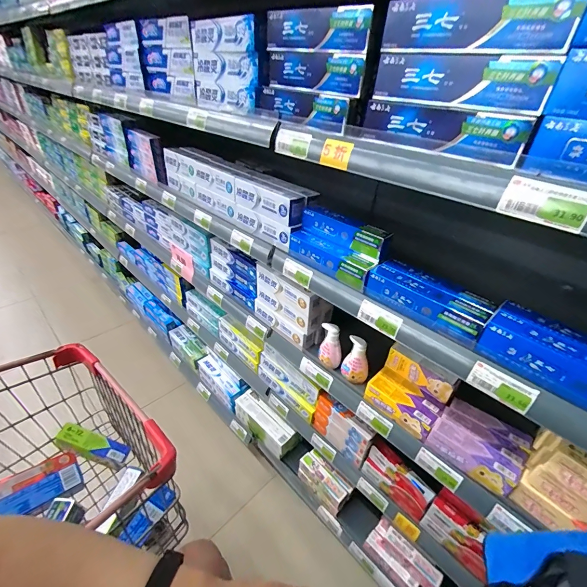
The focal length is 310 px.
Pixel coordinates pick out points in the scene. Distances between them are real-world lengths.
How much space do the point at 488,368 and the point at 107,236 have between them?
180.3 cm

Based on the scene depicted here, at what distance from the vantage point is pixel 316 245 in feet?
2.12

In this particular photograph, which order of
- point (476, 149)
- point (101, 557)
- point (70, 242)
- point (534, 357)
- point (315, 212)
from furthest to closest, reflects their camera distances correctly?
point (70, 242)
point (315, 212)
point (534, 357)
point (476, 149)
point (101, 557)

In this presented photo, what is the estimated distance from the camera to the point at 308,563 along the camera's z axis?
0.95 m

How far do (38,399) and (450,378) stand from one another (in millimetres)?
794

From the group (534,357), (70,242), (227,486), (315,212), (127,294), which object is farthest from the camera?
(70,242)

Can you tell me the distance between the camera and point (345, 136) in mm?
493

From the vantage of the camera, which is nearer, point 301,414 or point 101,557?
point 101,557

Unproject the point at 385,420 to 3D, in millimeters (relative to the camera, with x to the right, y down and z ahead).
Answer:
(194, 268, 663)

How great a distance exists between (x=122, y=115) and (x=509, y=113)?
110.1 cm

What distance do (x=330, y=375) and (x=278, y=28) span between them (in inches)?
26.63

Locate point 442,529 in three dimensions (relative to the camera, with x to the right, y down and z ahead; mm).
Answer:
(314, 498, 663)

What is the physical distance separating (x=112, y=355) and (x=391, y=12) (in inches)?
63.89

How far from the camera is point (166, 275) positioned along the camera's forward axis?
1.26 meters

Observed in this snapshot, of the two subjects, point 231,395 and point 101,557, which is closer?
point 101,557

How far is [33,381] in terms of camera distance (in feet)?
1.89

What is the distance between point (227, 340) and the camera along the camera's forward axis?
1095 millimetres

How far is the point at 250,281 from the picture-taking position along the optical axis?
866mm

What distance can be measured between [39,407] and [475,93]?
2.840 feet

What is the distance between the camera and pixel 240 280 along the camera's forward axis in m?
0.91

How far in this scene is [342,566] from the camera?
0.94 meters

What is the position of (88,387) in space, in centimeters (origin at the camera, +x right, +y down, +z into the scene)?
(-42.9, 19.7, 65.9)

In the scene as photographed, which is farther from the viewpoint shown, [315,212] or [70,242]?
[70,242]
